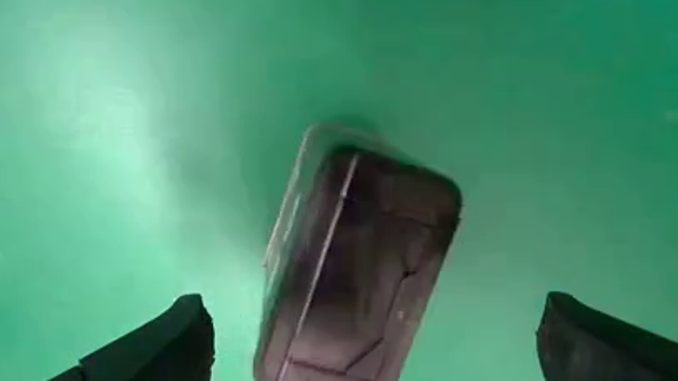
Comparing how far the spot at <310, 212> and the spot at <20, 353> are from the camera, the farther is the spot at <20, 353>.
In this image, the spot at <217, 205> is behind the spot at <134, 351> by roughly 4.5 inches.
Looking through the camera, the spot at <285, 98> is about 7.3 inches away.
The camera is separated from the spot at <177, 150> by 7.3 inches.
The camera sees the spot at <595, 232> at a depth of 8.2 inches.
A string stretched from the spot at <285, 98> to the spot at <595, 232> would measure 5.0 inches.
The actual distance between the spot at <177, 150> and the spot at <134, 351> is close to 4.6 inches.
